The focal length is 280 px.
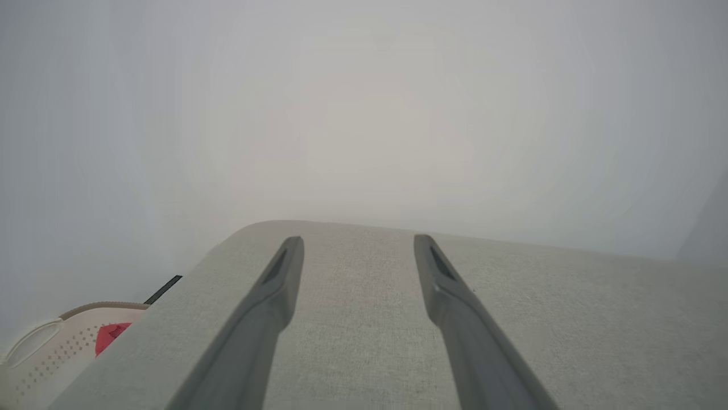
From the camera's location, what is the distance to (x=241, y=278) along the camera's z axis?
36.2 cm

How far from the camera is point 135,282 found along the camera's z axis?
0.718 meters

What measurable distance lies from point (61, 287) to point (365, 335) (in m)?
0.669

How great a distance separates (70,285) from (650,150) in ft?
4.103

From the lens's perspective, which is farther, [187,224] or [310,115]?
[187,224]

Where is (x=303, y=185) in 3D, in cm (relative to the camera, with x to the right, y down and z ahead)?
(-14.2, -3.0, 67.8)

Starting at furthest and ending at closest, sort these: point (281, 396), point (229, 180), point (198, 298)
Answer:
point (229, 180) > point (198, 298) > point (281, 396)

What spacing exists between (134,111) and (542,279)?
2.921 ft

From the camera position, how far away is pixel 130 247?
0.693 m

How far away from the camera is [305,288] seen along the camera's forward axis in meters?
0.343

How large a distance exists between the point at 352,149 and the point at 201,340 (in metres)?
0.453

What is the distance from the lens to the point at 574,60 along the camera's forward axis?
501 mm

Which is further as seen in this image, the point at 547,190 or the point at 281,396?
the point at 547,190

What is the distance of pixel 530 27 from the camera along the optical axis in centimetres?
48.2

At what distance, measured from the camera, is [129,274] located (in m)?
0.702

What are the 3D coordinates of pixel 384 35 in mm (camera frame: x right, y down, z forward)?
(42, -303, 514)

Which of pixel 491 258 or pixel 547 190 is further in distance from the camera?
pixel 547 190

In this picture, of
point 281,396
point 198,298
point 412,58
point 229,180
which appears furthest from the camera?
point 229,180

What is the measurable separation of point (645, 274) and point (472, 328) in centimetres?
49.9

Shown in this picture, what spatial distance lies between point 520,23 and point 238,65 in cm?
54.7

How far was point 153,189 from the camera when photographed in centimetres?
74.2

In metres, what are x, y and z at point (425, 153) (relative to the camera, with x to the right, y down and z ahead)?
(0.139, -0.098, 0.610)

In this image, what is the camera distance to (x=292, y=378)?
0.243m
